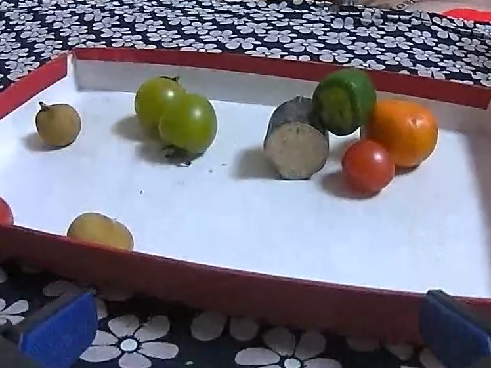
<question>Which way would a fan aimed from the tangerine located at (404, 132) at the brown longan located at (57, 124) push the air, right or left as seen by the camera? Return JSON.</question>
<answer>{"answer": "left"}</answer>
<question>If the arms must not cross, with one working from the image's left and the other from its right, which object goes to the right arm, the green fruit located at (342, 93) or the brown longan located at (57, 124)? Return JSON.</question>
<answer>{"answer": "the green fruit"}</answer>
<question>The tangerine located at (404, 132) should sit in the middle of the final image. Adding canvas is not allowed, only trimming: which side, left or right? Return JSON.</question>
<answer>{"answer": "left"}</answer>
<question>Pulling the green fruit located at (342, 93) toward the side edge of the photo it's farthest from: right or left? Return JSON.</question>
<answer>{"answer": "left"}</answer>
